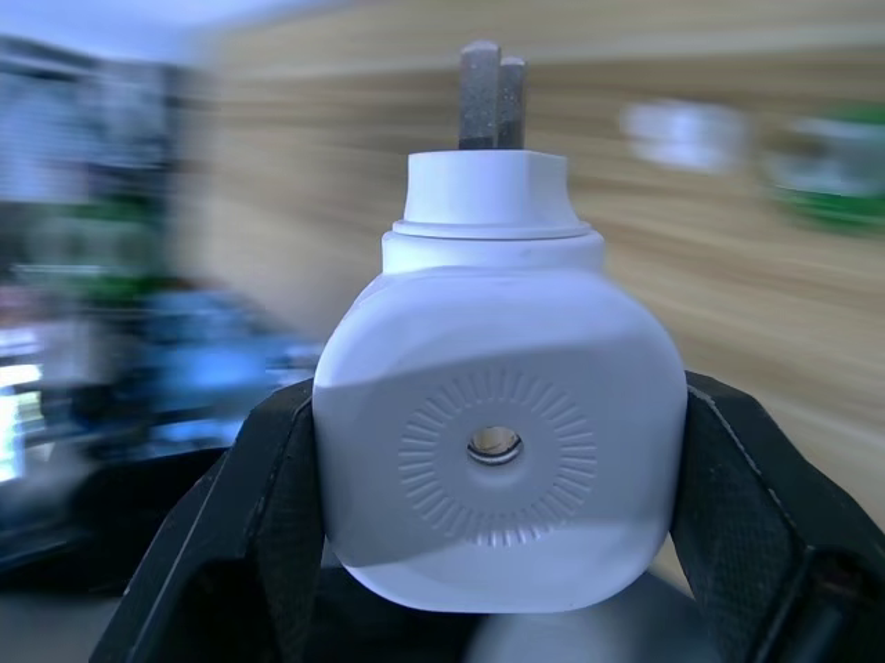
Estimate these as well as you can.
Q: From this vantage point, how far off is the bottle near x=499, y=392? Report lengths in inches. Digits only.
A: 3.1
Q: How wide is the bottle near x=499, y=392, so I know how far to open the claw? Report lengths in inches. Digits only.
A: 2.1
